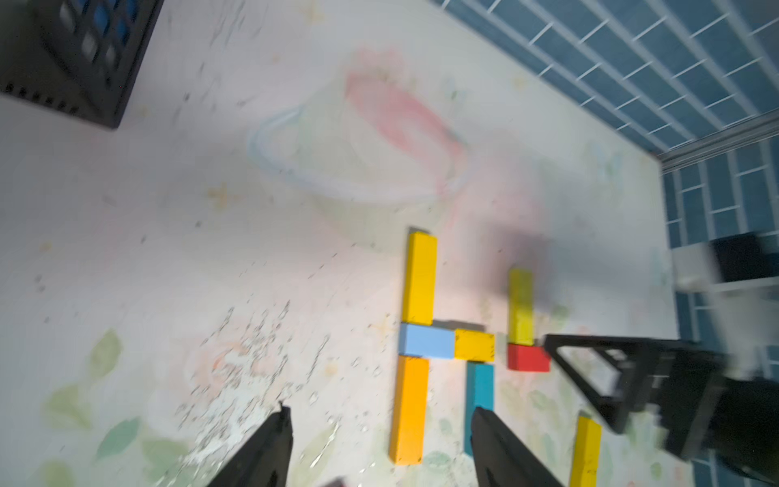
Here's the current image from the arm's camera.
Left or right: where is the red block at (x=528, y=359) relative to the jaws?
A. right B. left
A. right
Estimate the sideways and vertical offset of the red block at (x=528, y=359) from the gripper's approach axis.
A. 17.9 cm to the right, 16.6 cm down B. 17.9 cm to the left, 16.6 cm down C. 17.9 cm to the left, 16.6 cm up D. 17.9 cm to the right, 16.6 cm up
A. 17.9 cm to the right, 16.6 cm down
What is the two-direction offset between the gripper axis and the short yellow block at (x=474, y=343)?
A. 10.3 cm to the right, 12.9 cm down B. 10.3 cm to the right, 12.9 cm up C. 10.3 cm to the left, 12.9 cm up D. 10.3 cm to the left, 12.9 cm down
A. 10.3 cm to the right, 12.9 cm down
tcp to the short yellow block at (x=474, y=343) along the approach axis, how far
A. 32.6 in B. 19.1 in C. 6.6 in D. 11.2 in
C. 6.6 in
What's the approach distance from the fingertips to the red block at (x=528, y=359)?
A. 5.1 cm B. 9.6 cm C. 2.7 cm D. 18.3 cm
D. 18.3 cm
